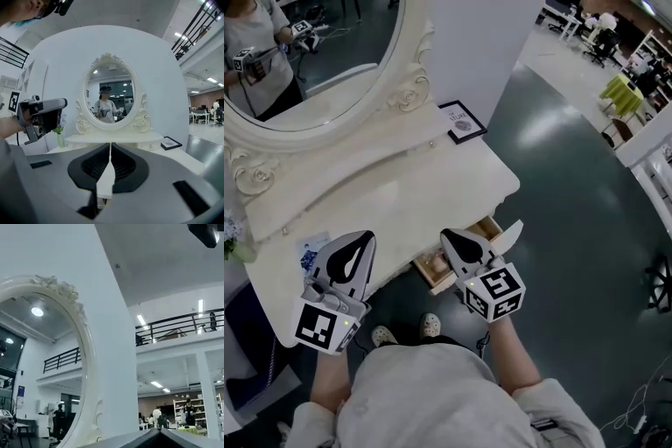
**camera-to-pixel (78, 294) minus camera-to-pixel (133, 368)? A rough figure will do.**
-52 centimetres.

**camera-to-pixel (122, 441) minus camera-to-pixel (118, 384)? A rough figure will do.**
-71 centimetres.

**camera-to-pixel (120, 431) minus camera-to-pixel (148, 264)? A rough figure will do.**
-317 centimetres.

